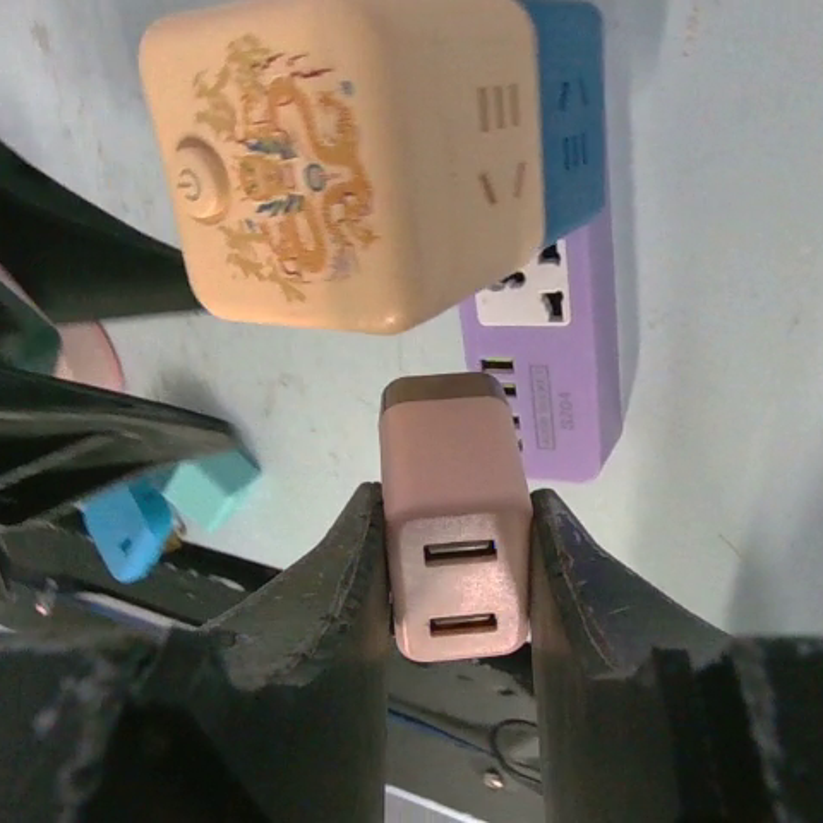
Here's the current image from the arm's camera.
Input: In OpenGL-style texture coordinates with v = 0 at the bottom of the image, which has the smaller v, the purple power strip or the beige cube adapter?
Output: the purple power strip
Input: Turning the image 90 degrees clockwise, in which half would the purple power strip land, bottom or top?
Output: bottom
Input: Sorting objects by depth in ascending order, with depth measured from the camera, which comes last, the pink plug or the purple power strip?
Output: the purple power strip
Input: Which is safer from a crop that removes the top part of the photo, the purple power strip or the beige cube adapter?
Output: the purple power strip
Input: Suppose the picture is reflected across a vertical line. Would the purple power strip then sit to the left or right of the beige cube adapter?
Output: left
